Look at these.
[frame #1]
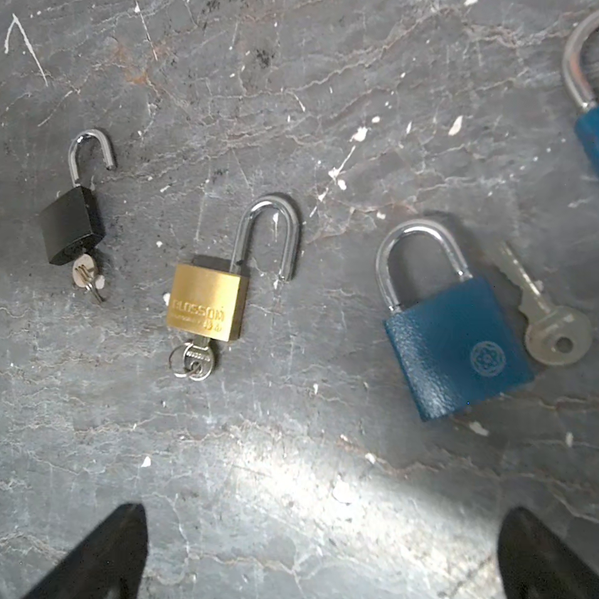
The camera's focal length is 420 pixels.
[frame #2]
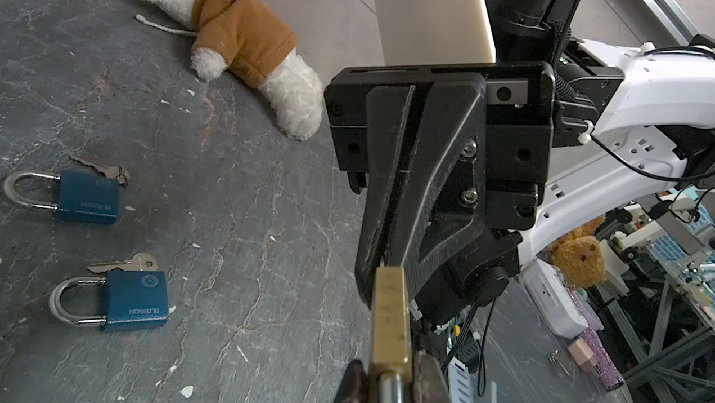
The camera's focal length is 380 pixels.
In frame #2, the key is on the left.
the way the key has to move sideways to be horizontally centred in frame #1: left.
